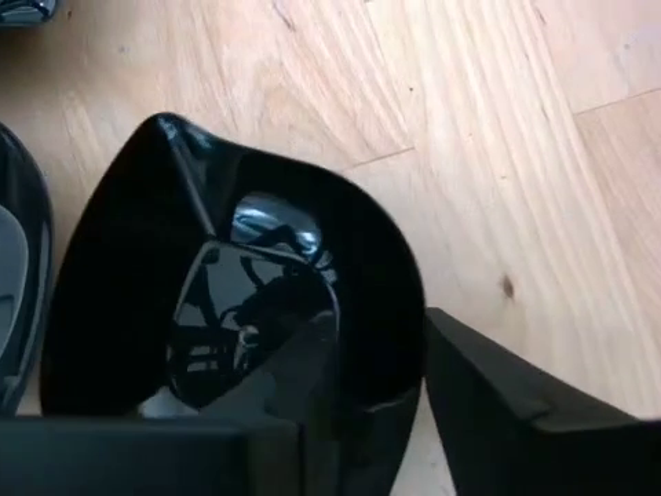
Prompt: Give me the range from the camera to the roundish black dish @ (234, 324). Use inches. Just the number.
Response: 4.6

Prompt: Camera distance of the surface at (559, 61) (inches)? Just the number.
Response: 5.2

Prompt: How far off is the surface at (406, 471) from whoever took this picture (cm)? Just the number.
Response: 12.0

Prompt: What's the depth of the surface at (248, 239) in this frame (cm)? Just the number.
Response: 11.7

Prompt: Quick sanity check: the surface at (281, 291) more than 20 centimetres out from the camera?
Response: no

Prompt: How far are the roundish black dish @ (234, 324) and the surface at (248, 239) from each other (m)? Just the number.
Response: 0.022

